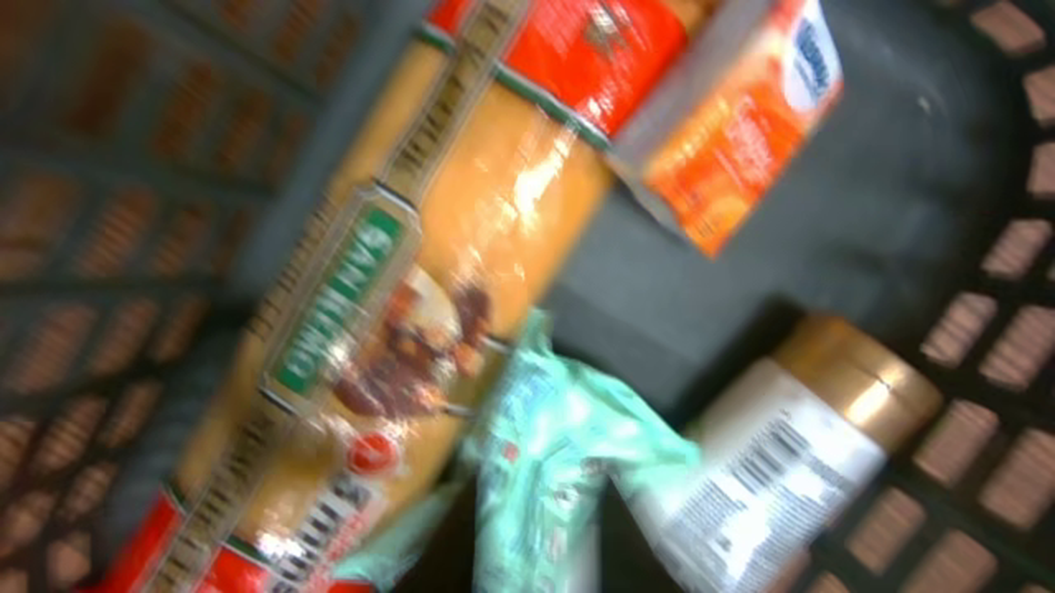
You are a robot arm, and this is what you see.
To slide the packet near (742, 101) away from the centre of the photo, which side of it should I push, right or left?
Left.
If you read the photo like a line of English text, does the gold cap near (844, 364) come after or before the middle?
After.
